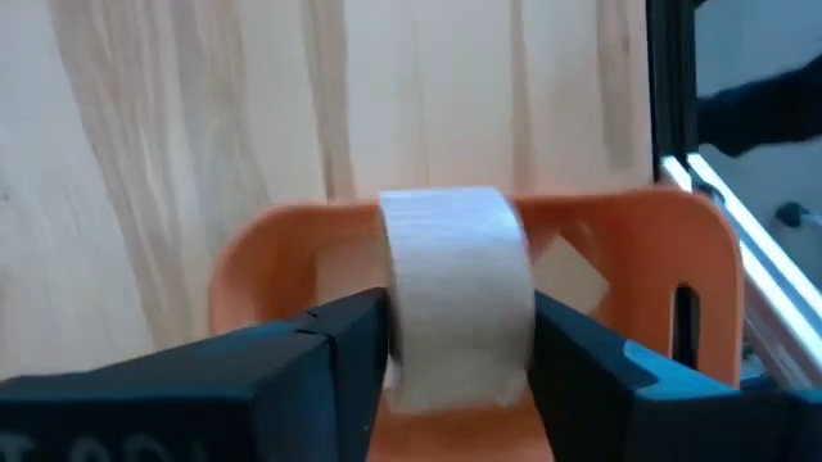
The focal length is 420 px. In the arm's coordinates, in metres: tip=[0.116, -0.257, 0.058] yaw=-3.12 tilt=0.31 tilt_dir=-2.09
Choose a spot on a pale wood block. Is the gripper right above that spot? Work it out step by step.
Pale wood block: pixel (456, 258)
Going straight down, the gripper lands at: (453, 307)
Error right in the picture: about -0.005 m
Error up in the picture: about 0.016 m
Picture right, in the arm's axes = (cos(yaw), sin(yaw)) = (cos(-3.12), sin(-3.12)) = (-1.000, -0.022)
Picture up, in the arm's axes = (-sin(yaw), cos(yaw)) = (0.022, -1.000)
Move = error right * picture right + error up * picture up = -0.005 * (-1.000, -0.022) + 0.016 * (0.022, -1.000) = (0.005, -0.016) m
New position = tip + move = (0.116, -0.257) + (0.005, -0.016) = (0.121, -0.273) m
Distance to move = sqrt(0.005^2 + (-0.016)^2) = 0.017 m
Lined up (within 0.02 m)? 0.017 < 0.02, so yes
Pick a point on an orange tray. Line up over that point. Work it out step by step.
Orange tray: pixel (668, 244)
Going straight down, the gripper lands at: (453, 307)
Error right in the picture: about 0.082 m
Error up in the picture: about 0.013 m
Picture right, in the arm's axes = (cos(yaw), sin(yaw)) = (cos(-3.12), sin(-3.12)) = (-1.000, -0.022)
Picture up, in the arm's axes = (-sin(yaw), cos(yaw)) = (0.022, -1.000)
Move = error right * picture right + error up * picture up = 0.082 * (-1.000, -0.022) + 0.013 * (0.022, -1.000) = (-0.082, -0.015) m
New position = tip + move = (0.116, -0.257) + (-0.082, -0.015) = (0.034, -0.272) m
Distance to move = sqrt((-0.082)^2 + (-0.015)^2) = 0.083 m
Lined up before the move (within 0.02 m)? 0.083 >= 0.02, so no
